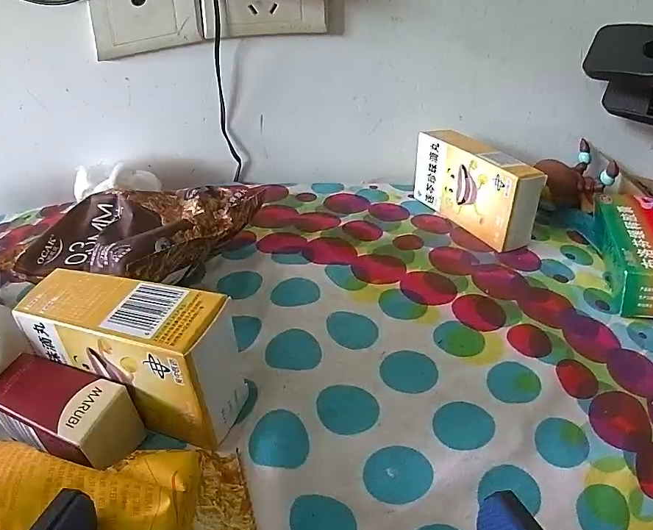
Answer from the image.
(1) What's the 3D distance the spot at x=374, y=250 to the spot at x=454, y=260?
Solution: About 1.8 in
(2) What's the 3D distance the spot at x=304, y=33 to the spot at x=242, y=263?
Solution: About 6.8 in
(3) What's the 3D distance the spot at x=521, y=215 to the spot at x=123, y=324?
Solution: About 8.8 in
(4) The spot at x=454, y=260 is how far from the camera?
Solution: About 10.0 in
